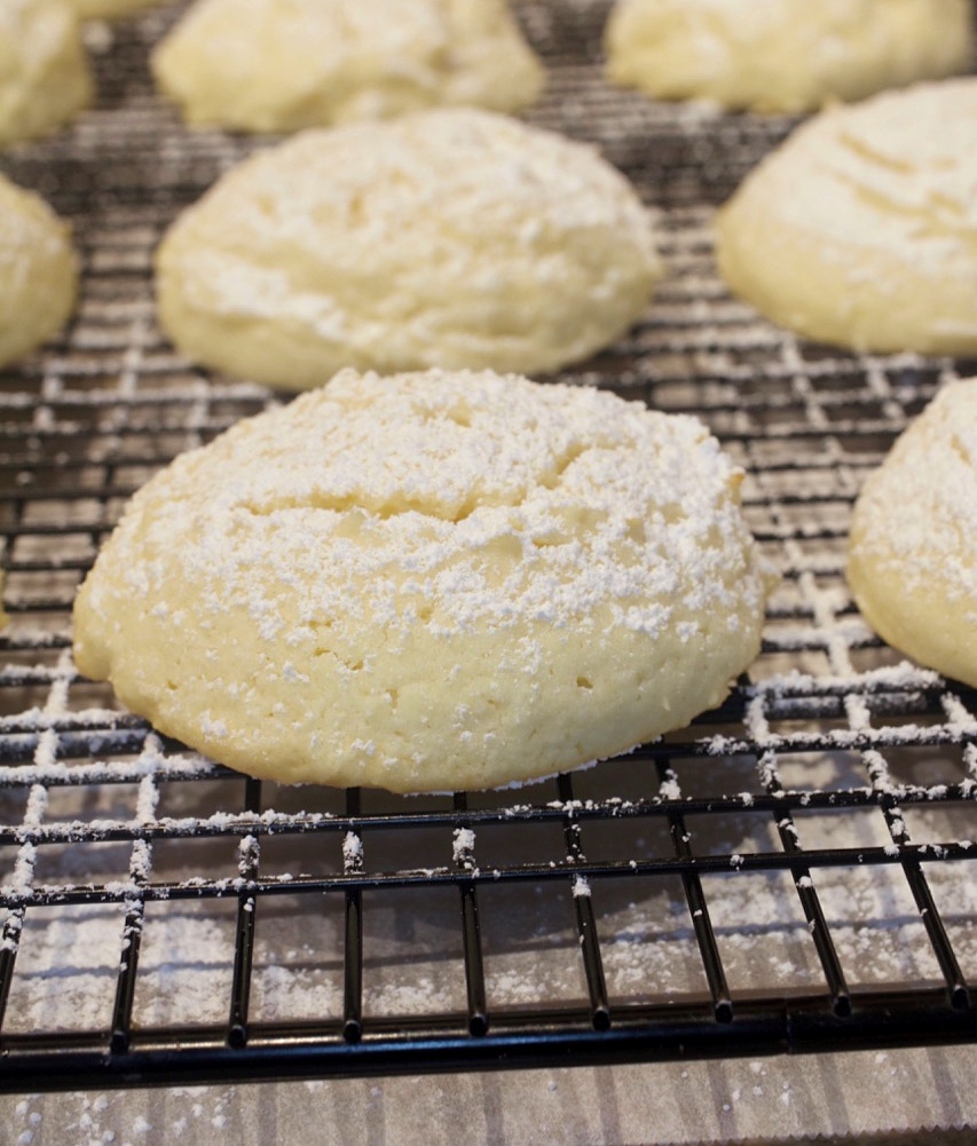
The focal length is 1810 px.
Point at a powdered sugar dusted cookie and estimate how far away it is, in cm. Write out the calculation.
Pixel: (430, 584)
Edges: (75, 613), (757, 554)
Apparent size = sqrt((757 - 75)^2 + (613 - 554)^2) = 685 px
True size: about 6.3 cm
Distance = focal length * true size / apparent size = 1810 * 6.3 / 685 = 16.6 cm
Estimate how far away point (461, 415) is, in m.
0.18
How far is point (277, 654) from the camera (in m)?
0.16
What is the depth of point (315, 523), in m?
0.17
